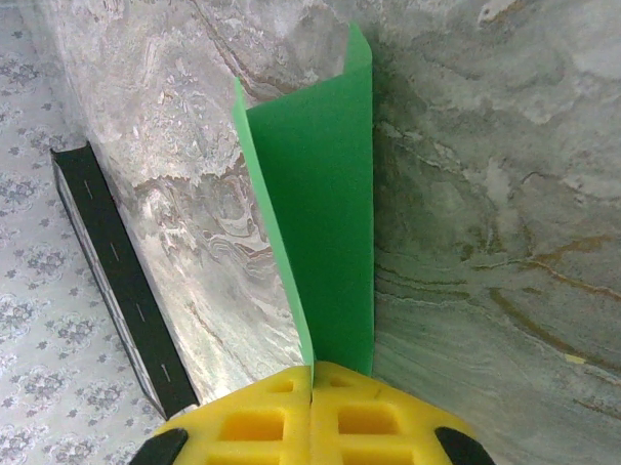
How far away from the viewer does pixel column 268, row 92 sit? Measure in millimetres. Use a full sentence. The estimated depth of pixel column 268, row 92 from the camera is 143 millimetres.
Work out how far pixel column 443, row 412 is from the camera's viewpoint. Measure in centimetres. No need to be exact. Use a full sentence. From where the picture was taken, pixel column 443, row 412 is about 7 centimetres away.
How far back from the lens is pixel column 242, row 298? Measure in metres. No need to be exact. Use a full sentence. The z-distance from the camera to pixel column 242, row 298 is 0.24 metres.
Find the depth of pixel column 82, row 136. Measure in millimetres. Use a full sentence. From where the picture was taken, pixel column 82, row 136 is about 513 millimetres away.
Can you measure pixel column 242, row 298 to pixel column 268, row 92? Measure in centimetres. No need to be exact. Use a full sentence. Pixel column 268, row 92 lies at a distance from pixel column 242, row 298 of about 14 centimetres.
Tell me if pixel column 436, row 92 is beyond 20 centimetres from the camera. no
